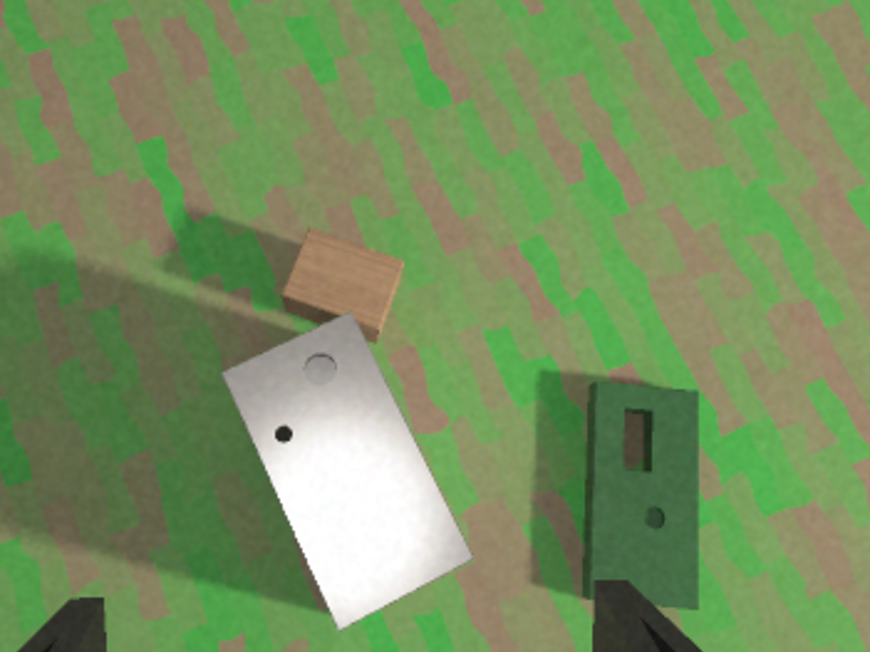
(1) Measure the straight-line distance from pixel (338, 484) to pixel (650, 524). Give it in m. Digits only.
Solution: 0.138
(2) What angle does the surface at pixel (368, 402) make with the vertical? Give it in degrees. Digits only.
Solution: 90
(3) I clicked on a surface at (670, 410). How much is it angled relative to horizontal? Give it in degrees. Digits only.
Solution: 0
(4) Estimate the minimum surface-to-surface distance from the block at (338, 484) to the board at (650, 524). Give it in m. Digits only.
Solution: 0.053
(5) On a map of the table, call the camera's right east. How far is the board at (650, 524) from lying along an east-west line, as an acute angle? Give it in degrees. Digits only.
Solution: 85
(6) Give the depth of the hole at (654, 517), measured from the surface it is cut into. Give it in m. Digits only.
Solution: 0.003
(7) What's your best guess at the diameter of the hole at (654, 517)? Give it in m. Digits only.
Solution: 0.009
